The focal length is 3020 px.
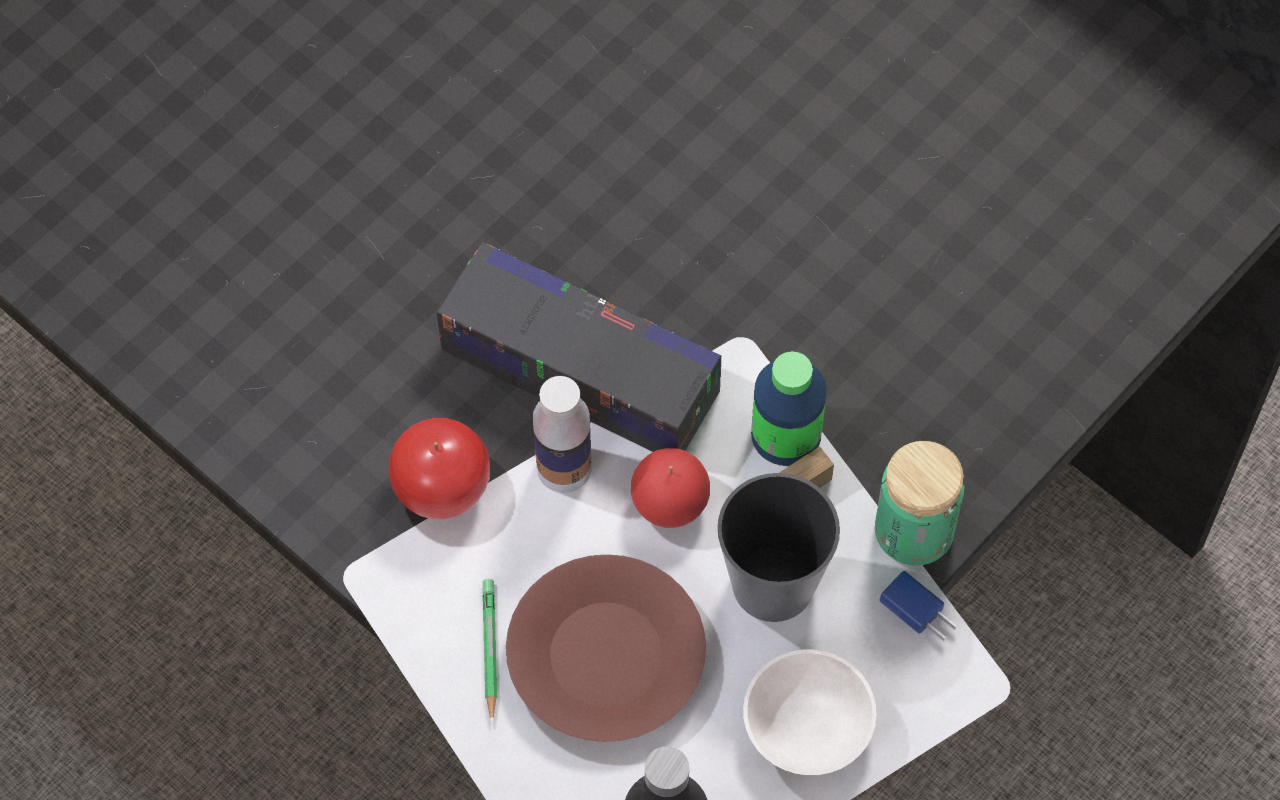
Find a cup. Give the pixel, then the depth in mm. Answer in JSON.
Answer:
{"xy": [777, 543], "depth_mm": 2325}

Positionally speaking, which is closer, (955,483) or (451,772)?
(955,483)

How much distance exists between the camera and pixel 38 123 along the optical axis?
2503mm

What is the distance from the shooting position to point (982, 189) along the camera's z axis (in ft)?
8.114

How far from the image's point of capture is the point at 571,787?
7.383 feet

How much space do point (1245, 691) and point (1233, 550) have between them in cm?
16.1

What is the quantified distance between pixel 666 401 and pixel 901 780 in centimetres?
94.9

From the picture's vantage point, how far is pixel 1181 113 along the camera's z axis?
2.504 m

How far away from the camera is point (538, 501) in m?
2.352

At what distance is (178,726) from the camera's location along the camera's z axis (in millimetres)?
3170

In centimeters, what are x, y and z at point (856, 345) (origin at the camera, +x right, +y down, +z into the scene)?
(17.3, -4.4, 241.1)

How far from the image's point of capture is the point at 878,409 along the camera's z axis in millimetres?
2386

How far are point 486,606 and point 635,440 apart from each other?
18.1 cm

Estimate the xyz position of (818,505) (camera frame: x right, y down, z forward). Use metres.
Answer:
(0.133, 0.079, 2.251)

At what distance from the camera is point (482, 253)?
93.44 inches

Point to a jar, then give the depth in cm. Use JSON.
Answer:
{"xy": [919, 503], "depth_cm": 223.3}

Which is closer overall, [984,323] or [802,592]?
[802,592]

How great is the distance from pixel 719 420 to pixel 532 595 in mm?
214
